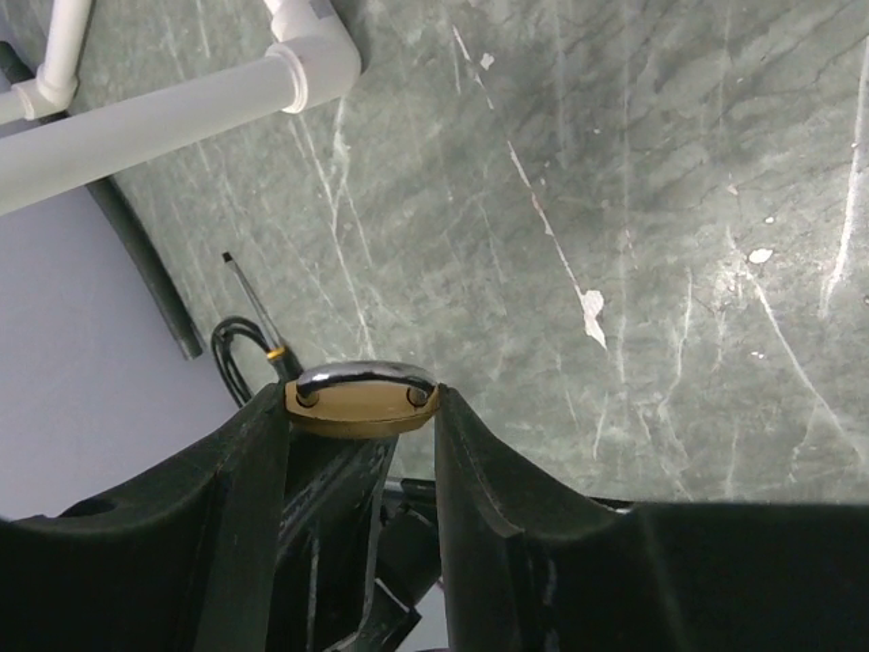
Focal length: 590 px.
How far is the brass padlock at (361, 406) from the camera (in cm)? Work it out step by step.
Real size ≈ 2.0 cm
Edge pixels: (361, 361), (361, 438)
Apparent size = 438 − 361 = 77 px
Distance from the camera = focal length × real size ÷ apparent size = 590 × 2.0 ÷ 77 = 15.3 cm
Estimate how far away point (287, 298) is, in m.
0.50
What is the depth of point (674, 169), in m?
0.23
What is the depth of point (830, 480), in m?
0.26
